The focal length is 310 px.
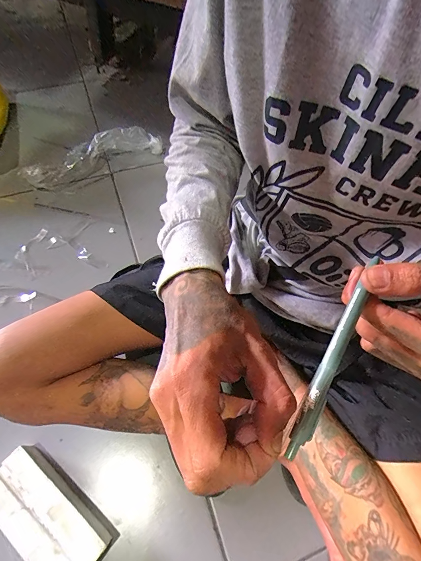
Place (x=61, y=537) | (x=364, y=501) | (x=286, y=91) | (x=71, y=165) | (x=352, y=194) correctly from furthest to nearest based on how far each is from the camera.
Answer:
(x=71, y=165), (x=61, y=537), (x=364, y=501), (x=352, y=194), (x=286, y=91)

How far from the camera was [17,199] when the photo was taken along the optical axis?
682mm

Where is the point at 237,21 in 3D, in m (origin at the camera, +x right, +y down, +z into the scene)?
(0.018, -0.173, 0.207)

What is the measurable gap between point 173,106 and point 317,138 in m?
0.16

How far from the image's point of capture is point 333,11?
180mm

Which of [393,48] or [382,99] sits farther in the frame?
[382,99]

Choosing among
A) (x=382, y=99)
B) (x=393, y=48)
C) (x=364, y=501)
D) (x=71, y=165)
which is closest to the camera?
(x=393, y=48)

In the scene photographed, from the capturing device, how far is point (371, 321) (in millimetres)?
214

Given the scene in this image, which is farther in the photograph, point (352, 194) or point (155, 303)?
point (155, 303)

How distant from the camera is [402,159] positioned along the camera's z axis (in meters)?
0.21

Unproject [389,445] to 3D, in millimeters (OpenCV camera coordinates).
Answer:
(211, 194, 365)

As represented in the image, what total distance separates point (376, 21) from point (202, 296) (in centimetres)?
18.9

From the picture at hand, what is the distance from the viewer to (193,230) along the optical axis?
0.26 m

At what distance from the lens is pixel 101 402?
1.314 ft

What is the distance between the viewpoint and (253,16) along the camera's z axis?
0.664 ft

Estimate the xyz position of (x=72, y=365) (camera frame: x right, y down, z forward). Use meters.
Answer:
(-0.181, 0.111, 0.406)

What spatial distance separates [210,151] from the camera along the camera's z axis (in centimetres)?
32.5

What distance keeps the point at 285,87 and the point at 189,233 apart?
0.410 ft

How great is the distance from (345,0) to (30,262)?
25.29 inches

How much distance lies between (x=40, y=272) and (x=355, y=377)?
597mm

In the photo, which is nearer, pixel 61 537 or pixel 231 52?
pixel 231 52

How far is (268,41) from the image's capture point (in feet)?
0.68

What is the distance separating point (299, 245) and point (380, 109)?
19.5cm
